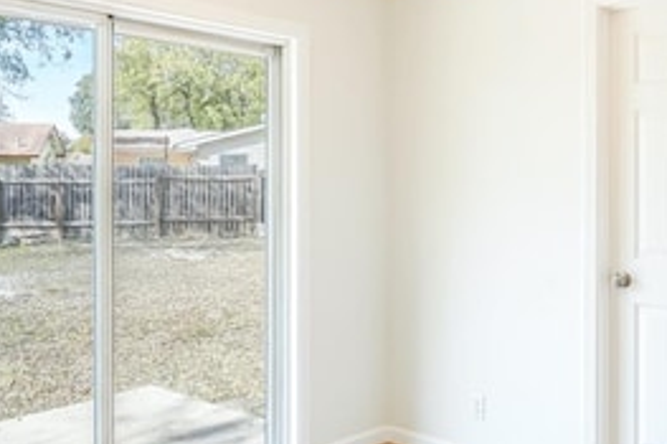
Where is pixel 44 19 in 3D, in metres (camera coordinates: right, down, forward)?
(-1.07, -0.76, 2.83)

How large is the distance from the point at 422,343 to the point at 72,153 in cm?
201

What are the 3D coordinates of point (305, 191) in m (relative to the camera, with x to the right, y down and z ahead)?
(-0.13, -0.15, 3.64)

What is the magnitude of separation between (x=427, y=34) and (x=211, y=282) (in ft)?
5.41

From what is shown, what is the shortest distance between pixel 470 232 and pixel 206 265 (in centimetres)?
128

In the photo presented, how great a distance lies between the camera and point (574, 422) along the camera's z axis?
337 centimetres

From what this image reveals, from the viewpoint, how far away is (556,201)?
3.38 m

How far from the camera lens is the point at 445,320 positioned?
12.7 ft

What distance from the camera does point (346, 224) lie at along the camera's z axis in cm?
386

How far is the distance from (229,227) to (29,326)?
3.20ft

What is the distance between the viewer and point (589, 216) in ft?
10.6

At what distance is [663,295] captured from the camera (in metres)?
3.17

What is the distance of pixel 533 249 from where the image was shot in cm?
348

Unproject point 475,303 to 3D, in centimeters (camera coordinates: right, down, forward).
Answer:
(70, 39, 374)

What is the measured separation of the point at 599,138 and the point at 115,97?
2019 mm

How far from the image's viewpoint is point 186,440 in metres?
3.42

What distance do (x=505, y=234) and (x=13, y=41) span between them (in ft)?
7.39

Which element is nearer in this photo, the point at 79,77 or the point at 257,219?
the point at 79,77

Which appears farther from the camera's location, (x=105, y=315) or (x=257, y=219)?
(x=257, y=219)

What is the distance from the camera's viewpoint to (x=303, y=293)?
12.0ft

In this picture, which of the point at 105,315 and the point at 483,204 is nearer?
the point at 105,315
